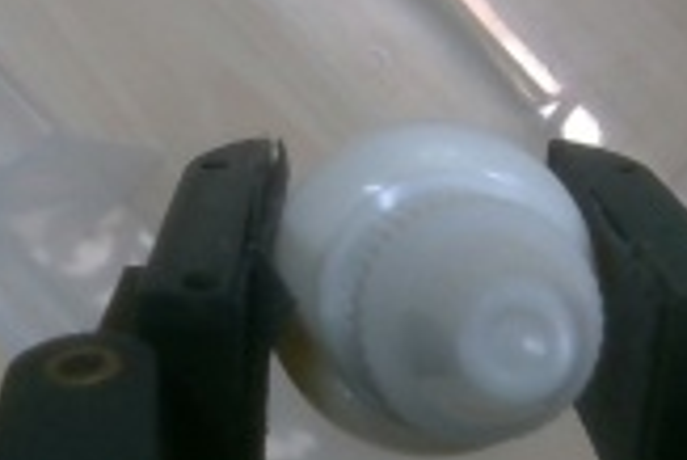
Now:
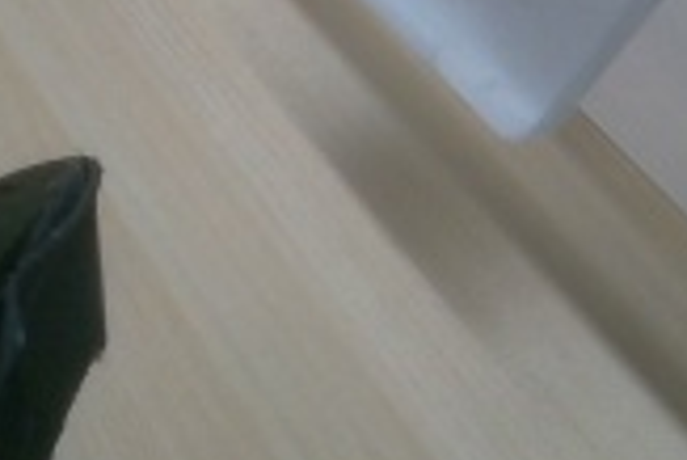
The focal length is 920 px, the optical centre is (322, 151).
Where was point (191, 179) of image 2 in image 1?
out of view
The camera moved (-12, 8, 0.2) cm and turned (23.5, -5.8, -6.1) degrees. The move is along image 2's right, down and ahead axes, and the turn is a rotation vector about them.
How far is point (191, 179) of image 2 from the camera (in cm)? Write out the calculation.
Match in image 1: out of view, so can't triangulate
Depth ≈ 22.3 cm
